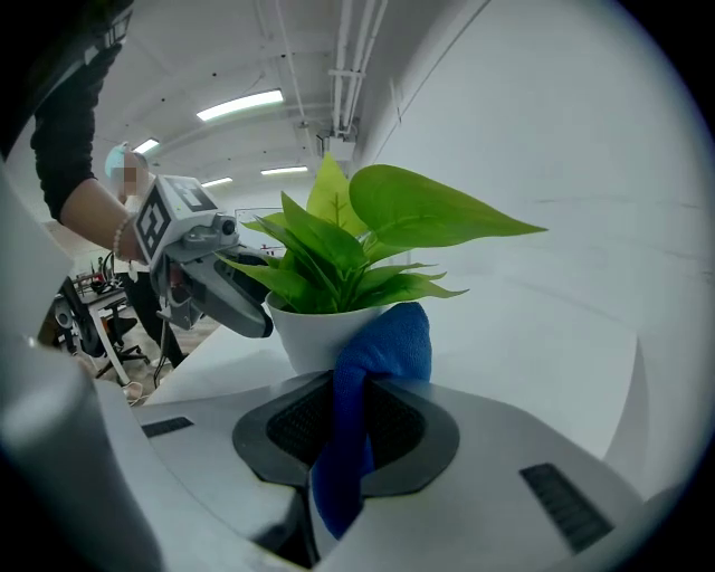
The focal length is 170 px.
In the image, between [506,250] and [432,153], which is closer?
[506,250]

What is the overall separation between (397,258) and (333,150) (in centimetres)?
298.6

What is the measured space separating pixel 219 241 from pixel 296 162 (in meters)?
5.286

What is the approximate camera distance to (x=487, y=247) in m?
0.671

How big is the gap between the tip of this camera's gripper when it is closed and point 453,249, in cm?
104.1

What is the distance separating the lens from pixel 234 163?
11.181 ft

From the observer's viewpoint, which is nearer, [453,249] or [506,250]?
[506,250]

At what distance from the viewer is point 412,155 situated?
120.2cm

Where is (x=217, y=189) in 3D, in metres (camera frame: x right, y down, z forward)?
(-4.483, -3.062, 4.031)

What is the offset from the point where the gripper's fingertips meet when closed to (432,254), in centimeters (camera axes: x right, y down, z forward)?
(54.6, -27.7, 104.1)

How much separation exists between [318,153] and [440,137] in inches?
140.04

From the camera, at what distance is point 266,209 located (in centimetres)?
325.3

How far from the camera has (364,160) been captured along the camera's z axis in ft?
9.244

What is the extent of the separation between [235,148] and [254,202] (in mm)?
1814

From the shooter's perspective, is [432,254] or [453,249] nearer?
[453,249]

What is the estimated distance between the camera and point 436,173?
958mm

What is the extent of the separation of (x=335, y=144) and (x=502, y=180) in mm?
3283

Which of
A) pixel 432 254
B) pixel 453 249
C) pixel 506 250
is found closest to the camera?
pixel 506 250

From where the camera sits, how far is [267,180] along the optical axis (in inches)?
175.58

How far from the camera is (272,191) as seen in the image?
453.8 cm

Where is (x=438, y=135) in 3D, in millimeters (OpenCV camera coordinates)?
(526, -978, 827)

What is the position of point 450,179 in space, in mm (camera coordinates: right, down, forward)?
(552, -631, 836)

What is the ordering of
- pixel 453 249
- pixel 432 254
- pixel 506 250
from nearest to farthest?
pixel 506 250 → pixel 453 249 → pixel 432 254

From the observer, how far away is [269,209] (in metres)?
3.296

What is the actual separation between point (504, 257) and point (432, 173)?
787 millimetres
